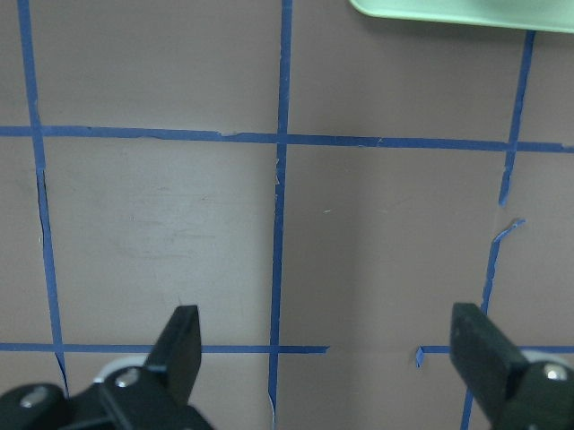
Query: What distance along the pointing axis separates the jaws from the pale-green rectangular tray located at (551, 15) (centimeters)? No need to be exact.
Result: 29 centimeters
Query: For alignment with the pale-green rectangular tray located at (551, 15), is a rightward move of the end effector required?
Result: Yes
